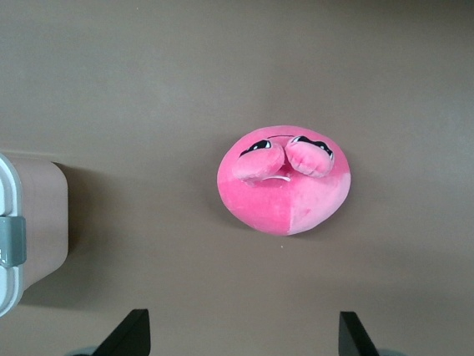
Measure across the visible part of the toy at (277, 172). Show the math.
Physical size ~ 15.8 cm
Endpoints: (242, 137), (324, 219)
Size in the image = sqrt((324 - 242)**2 + (219 - 137)**2) = 116 px
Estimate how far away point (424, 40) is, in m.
0.498
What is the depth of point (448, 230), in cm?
53.0
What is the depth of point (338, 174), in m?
0.428
